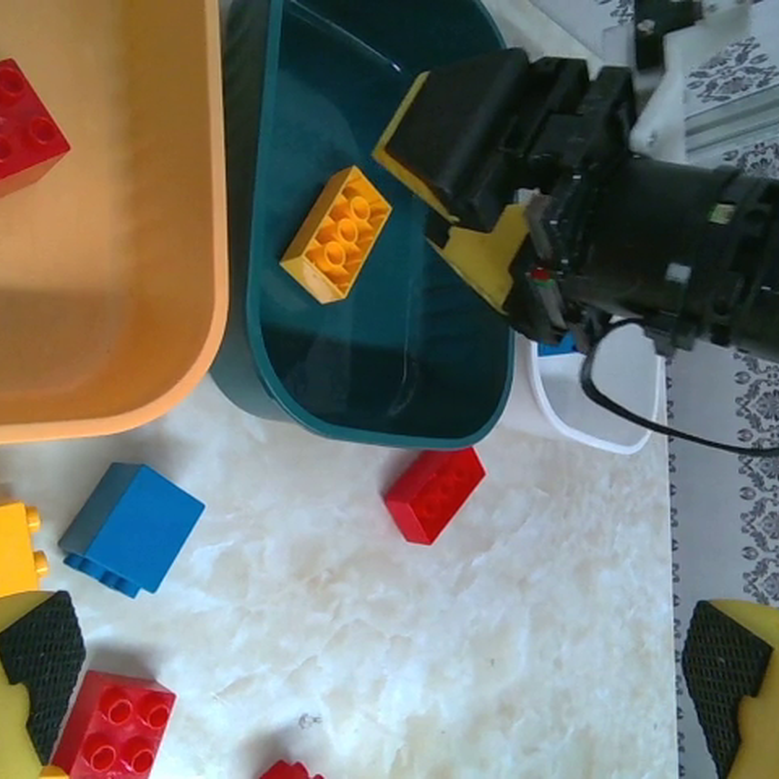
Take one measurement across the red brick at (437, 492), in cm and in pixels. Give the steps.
Physical size ≈ 3.9 cm
Opposite edges: (407, 466), (458, 511)
Size in the image = √((458 − 407)² + (511 − 466)²) = 68 px
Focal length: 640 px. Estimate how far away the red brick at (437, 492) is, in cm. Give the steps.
Distance = focal length × physical size ÷ size in the image = 640 × 3.9 ÷ 68 = 36.7 cm
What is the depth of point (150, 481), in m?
0.240
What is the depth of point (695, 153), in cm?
69.2
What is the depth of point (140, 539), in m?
0.236
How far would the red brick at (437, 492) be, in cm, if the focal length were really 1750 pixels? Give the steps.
Distance = focal length × physical size ÷ size in the image = 1750 × 3.9 ÷ 68 = 100.4 cm
